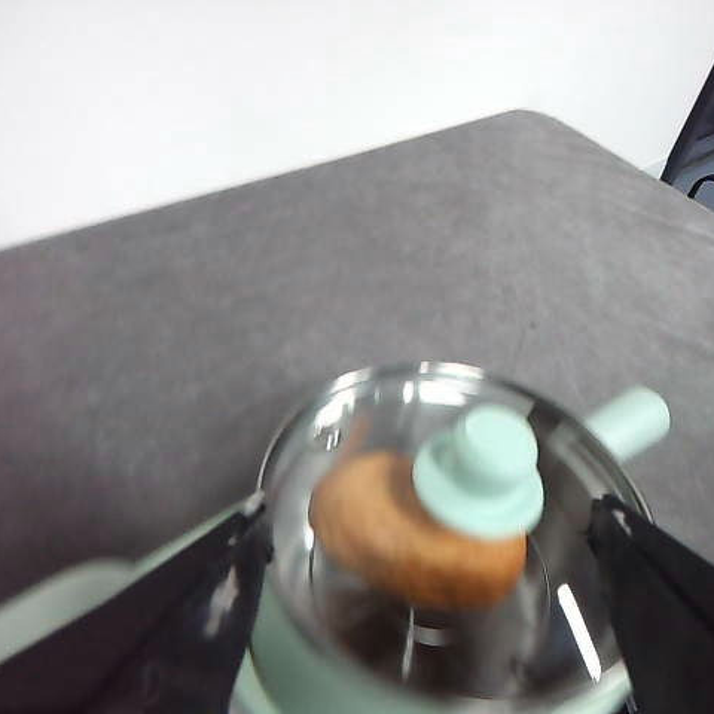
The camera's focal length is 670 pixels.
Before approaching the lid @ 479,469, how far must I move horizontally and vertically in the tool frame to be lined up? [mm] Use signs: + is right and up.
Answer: +15, -44
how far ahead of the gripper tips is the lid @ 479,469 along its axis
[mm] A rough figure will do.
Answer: 95
